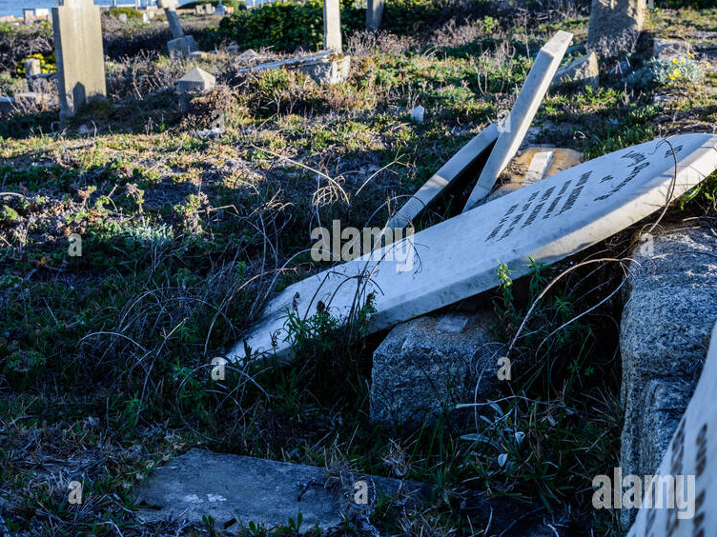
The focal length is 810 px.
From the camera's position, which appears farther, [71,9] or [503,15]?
[503,15]

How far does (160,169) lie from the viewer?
7.74 metres

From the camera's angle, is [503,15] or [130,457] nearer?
[130,457]

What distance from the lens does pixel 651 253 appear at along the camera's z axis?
12.2ft

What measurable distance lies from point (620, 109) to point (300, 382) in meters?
5.37

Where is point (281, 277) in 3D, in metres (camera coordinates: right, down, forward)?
(-0.54, 0.07, 5.75)

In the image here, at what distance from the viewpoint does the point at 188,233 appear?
636 cm

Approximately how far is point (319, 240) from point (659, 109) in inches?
135

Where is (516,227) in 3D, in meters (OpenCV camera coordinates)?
(0.84, -0.22, 4.33)

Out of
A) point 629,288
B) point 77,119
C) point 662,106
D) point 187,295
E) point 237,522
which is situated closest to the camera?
point 237,522

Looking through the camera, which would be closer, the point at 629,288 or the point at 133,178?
the point at 629,288

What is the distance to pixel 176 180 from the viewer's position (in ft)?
24.6

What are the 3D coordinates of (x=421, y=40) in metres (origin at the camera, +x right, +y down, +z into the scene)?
(1.33, -4.77, 17.14)

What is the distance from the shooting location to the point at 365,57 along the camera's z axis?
12.6 metres

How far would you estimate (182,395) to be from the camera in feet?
13.5

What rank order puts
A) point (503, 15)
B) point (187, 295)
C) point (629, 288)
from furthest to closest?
point (503, 15) > point (187, 295) > point (629, 288)

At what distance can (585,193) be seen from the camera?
4.18 metres

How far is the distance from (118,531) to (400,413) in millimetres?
1456

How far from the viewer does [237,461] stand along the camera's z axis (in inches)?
138

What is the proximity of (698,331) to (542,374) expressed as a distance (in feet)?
3.07

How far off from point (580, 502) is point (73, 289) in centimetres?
392

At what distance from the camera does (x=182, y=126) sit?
10.4 meters

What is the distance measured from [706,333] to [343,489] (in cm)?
148
